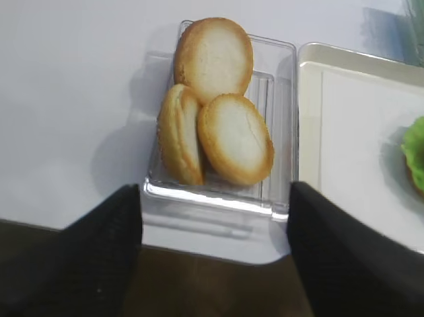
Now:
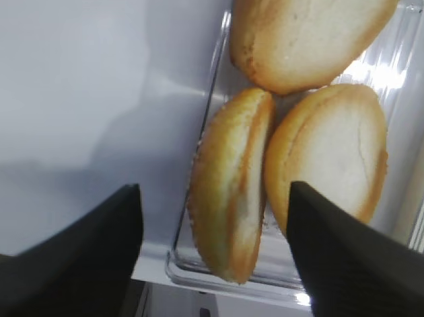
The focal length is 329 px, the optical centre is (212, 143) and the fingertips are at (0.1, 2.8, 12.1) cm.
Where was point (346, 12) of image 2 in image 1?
[227, 65]
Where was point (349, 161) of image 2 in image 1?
[245, 132]
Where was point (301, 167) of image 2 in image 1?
[215, 121]
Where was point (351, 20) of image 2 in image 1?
[231, 70]
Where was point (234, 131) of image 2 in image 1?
[173, 98]
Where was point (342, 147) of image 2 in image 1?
[239, 123]
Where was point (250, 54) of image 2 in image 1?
[183, 75]
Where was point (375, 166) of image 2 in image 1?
[264, 144]
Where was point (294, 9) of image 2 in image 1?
[200, 56]
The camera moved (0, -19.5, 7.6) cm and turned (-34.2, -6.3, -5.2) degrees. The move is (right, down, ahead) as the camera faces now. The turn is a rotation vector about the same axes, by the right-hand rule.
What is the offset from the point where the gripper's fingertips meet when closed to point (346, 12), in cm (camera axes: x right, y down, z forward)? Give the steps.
Match in image 1: (227, 65)
Lens distortion: small
Without the rotation = (227, 65) rotated by (34.2, 6.3, 5.2) degrees = (302, -215)
Parallax in y = -215 - 12 = -227 px
Pixels from centre = -215 - 143 = -358 px
Depth = (focal length * move down - pixels from centre * move ahead) / parallax = (329 * (-19.5) - (-358) * 7.6) / (-227) = (-6415.5 - (-2720.8)) / (-227) = -3694.7 / (-227) = 16.3 cm
Right of the camera = (x - centre x) * depth / focal length = (346 - 212) * 16.3 / 329 = 6.6 cm
Down from the camera = (y - centre y) * depth / focal length = (12 - 143) * 16.3 / 329 = -6.5 cm
Offset = (right, down, depth) - fingertips = (6.6, -6.5, 16.3) - (0.1, 2.8, 12.1) = (6.5, -9.3, 4.2) cm
Is that point where the fingertips would close? no
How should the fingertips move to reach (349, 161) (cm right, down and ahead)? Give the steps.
Match in image 1: (245, 132)
Lens distortion: small
Without the rotation = (245, 132) rotated by (34.2, 6.3, 5.2) degrees = (307, -93)
Parallax in y = -93 - 161 = -254 px
Pixels from centre = -93 - 143 = -236 px
Depth = (focal length * move down - pixels from centre * move ahead) / parallax = (329 * (-19.5) - (-236) * 7.6) / (-254) = (-6415.5 - (-1793.6)) / (-254) = -4621.9 / (-254) = 18.2 cm
Right of the camera = (x - centre x) * depth / focal length = (349 - 212) * 18.2 / 329 = 7.6 cm
Down from the camera = (y - centre y) * depth / focal length = (161 - 143) * 18.2 / 329 = 1.0 cm
Offset = (right, down, depth) - fingertips = (7.6, 1.0, 18.2) - (0.1, 2.8, 12.1) = (7.5, -1.8, 6.1) cm
Is that point where the fingertips would close? no
